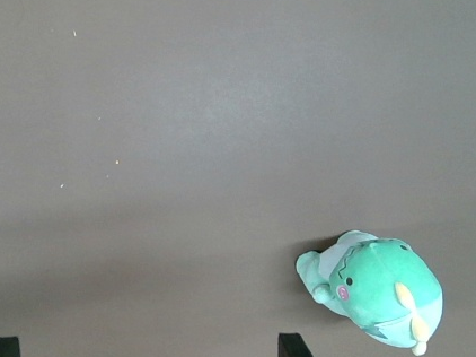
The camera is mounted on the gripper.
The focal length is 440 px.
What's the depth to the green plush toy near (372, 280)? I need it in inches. 17.0 in.
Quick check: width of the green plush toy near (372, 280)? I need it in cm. 9.6 cm.
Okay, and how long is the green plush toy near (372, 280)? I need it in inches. 5.9 in.
